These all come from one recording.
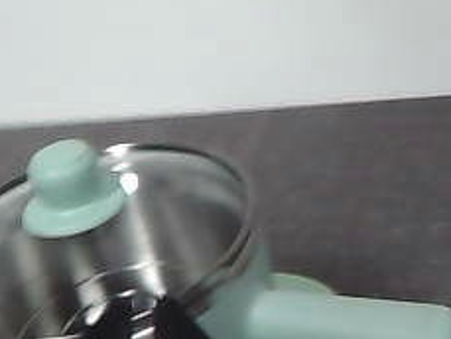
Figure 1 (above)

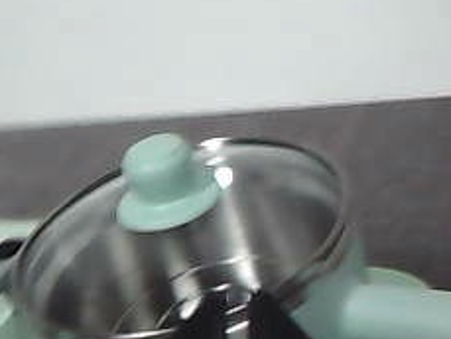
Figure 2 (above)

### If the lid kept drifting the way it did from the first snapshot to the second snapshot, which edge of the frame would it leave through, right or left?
right

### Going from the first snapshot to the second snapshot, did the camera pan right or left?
left

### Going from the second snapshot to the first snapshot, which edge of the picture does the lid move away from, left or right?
right

